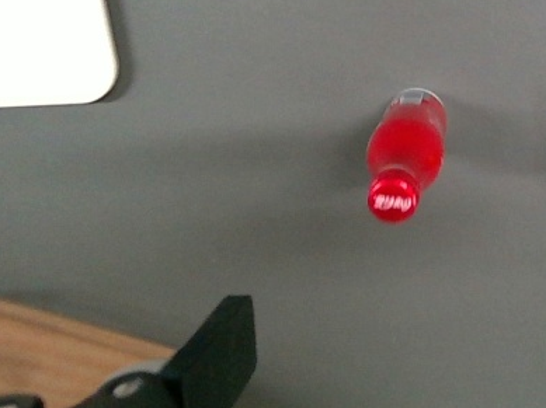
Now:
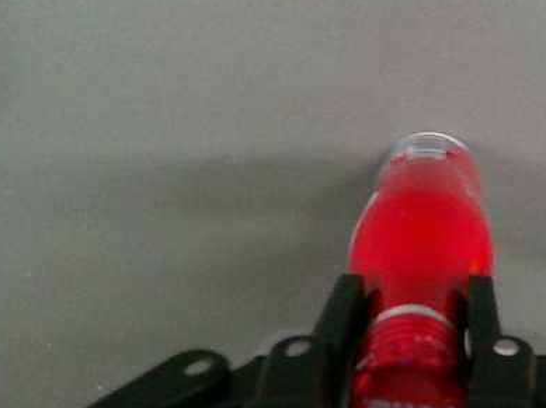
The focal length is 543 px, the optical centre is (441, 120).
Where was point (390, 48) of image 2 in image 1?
[387, 33]
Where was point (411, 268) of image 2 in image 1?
[400, 151]
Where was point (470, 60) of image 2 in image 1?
[439, 39]
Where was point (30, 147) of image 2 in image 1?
[158, 105]
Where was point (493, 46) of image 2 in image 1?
[453, 30]
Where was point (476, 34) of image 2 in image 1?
[442, 22]
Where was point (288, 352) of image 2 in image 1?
on the gripper
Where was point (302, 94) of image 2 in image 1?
[332, 65]
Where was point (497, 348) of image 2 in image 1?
on the gripper
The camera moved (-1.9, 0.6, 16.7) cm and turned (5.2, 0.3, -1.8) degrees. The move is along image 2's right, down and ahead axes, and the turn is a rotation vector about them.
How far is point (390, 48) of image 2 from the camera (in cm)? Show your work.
Same point in image 1: (387, 33)
Lens distortion: small
Corrected for the turn = (387, 33) rotated by (-5.2, -0.3, 1.8) degrees = (387, 81)
Parallax in y = 81 − 48 = 33 px
Pixels from centre = 81 − 120 = -39 px
Depth = (focal length × move down − pixels from centre × move ahead) / parallax = (543 × 0.6 − (-39) × 16.7) / 33 = (325.8 − (-651.3)) / 33 = 977.1 / 33 = 29.6 cm
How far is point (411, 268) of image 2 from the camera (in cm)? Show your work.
Same point in image 1: (400, 151)
Lens distortion: small
Corrected for the turn = (400, 151) rotated by (-5.2, -0.3, 1.8) degrees = (395, 199)
Parallax in y = 199 − 268 = -69 px
Pixels from centre = 199 − 120 = 79 px
Depth = (focal length × move down − pixels from centre × move ahead) / parallax = (543 × 0.6 − 79 × 16.7) / (-69) = (325.8 − 1319.3) / (-69) = -993.5 / (-69) = 14.4 cm
